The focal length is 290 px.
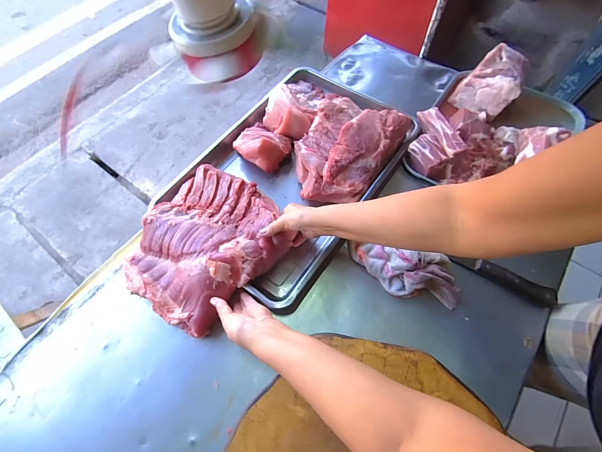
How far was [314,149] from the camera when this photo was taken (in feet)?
2.199

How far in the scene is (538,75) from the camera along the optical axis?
1788mm

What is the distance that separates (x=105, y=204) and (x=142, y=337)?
135.6 centimetres

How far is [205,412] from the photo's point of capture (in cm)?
49.1

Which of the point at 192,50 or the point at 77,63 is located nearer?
the point at 192,50

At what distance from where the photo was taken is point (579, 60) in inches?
48.49

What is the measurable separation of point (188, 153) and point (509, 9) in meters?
2.160

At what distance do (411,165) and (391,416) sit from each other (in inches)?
21.59

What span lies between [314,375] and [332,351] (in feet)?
0.136

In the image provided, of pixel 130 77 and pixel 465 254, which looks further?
pixel 130 77

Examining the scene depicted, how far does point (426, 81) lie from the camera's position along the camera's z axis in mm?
846

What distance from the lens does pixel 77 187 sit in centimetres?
165.1

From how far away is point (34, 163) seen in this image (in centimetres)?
170.5

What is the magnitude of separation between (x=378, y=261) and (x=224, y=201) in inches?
13.92

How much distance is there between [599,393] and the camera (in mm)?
396

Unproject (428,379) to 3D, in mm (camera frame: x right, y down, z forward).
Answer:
(185, 222, 416)

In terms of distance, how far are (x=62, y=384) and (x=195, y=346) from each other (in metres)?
0.236

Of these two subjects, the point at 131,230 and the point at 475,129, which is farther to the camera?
the point at 131,230

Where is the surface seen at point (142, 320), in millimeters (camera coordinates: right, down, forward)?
(-309, 184, 559)

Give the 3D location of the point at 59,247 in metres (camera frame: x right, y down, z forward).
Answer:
(-1.255, 0.113, 1.487)

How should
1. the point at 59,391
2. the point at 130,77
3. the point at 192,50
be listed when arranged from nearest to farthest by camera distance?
the point at 192,50
the point at 59,391
the point at 130,77

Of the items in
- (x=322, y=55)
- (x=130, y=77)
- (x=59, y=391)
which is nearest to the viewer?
(x=59, y=391)

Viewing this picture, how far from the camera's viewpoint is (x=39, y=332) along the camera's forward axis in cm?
54.9
